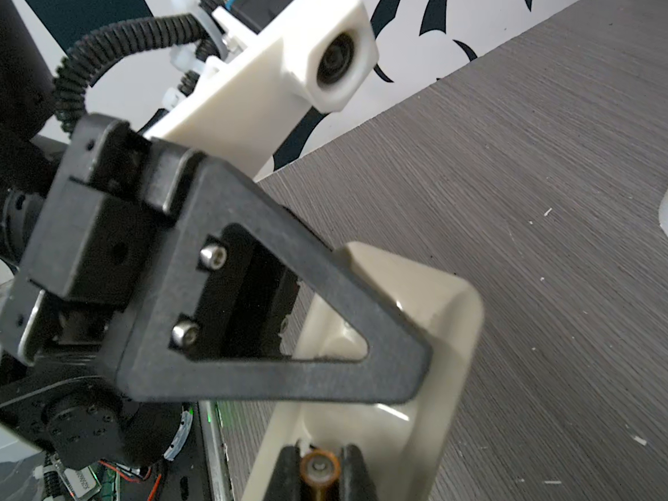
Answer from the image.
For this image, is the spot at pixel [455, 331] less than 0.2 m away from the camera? yes
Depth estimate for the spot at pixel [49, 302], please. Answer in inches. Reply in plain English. The spot at pixel [49, 302] sits 3.8 in from the camera.
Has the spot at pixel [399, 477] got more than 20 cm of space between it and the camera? no
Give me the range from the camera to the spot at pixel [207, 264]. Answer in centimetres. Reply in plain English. The spot at pixel [207, 264] is at a depth of 10.5 cm.
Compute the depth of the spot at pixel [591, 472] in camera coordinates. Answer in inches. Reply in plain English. In camera coordinates, the spot at pixel [591, 472] has a depth of 9.4 in.
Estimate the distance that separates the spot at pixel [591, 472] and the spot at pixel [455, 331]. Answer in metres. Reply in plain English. The vector from the spot at pixel [591, 472] to the spot at pixel [455, 331] has a length of 0.208 m.
